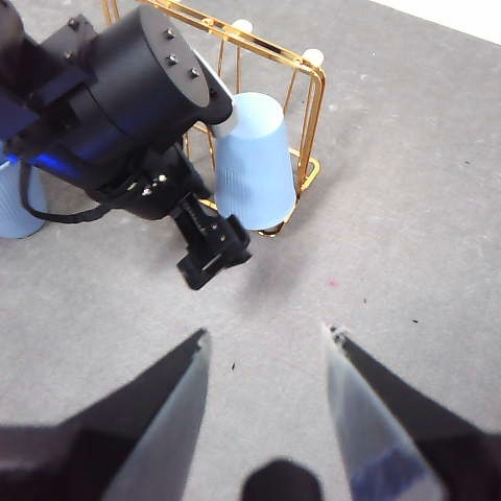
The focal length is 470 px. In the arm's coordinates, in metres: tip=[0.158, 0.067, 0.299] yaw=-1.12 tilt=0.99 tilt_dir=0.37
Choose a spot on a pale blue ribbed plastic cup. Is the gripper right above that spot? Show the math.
Pale blue ribbed plastic cup: pixel (254, 169)
Spot straight below the gripper: (224, 492)
Error right in the image ~ 0.002 m
Error up in the image ~ 0.225 m
Image right, in the arm's axes = (cos(yaw), sin(yaw)) = (cos(-1.12), sin(-1.12)) = (0.436, -0.900)
Image up, in the arm's axes = (-sin(yaw), cos(yaw)) = (0.900, 0.436)
Move = error right * image right + error up * image up = 0.002 * (0.436, -0.900) + 0.225 * (0.900, 0.436) = (0.203, 0.096) m
Goal = tip + move = (0.158, 0.067) + (0.203, 0.096) = (0.361, 0.163) m
Distance to move = sqrt(0.203**2 + 0.096**2) = 0.225 m
Lined up (within 0.02 m)? 0.225 >= 0.02, so no
